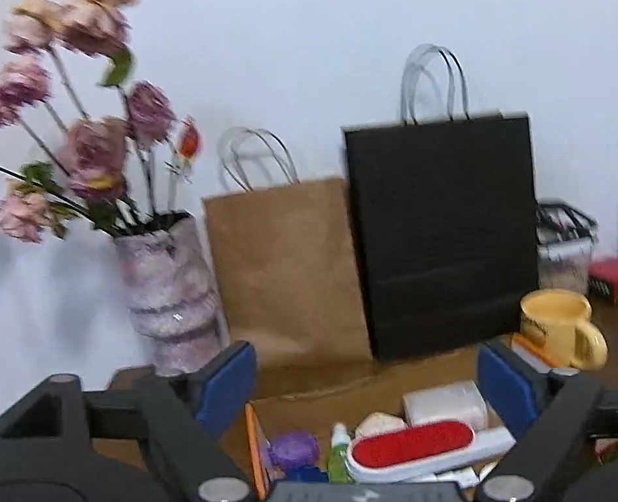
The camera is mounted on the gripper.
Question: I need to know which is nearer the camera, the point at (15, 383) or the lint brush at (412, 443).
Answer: lint brush at (412, 443)

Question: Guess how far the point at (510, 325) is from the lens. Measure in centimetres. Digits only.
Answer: 66.9

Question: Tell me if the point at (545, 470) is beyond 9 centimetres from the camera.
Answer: No

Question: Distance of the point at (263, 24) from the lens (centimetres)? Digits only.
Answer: 65.2

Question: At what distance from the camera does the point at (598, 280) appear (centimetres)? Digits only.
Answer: 71.1

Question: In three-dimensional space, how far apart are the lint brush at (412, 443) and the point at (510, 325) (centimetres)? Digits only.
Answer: 32.2

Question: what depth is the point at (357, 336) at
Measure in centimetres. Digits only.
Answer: 68.9

